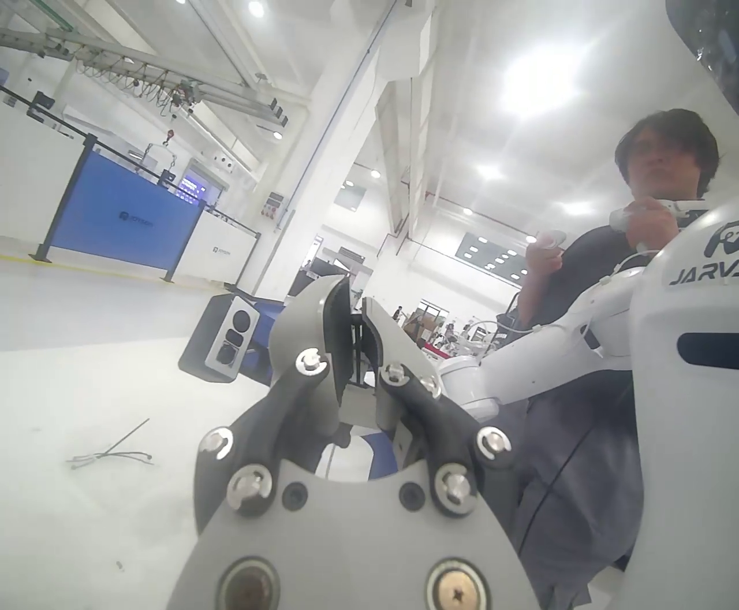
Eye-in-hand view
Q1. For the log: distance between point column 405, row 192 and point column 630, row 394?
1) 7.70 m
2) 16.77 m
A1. 1

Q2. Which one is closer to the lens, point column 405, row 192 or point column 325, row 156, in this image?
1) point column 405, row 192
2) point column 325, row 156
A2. 2

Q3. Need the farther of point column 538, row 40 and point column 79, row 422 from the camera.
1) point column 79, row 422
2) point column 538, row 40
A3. 2

